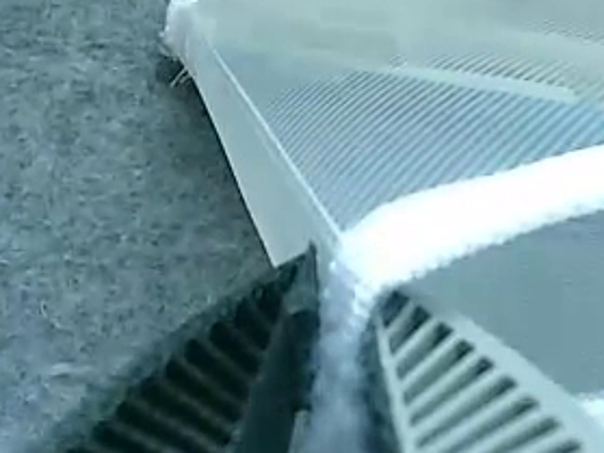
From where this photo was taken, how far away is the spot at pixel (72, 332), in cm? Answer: Maybe 30.1 cm.
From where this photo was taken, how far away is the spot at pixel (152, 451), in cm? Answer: Maybe 9.8 cm.
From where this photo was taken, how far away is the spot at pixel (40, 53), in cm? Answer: Maybe 31.0 cm.
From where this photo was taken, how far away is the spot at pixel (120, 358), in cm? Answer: Maybe 30.0 cm.
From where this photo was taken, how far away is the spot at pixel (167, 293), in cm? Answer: Maybe 30.1 cm.
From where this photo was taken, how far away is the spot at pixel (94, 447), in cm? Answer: Maybe 9.7 cm.
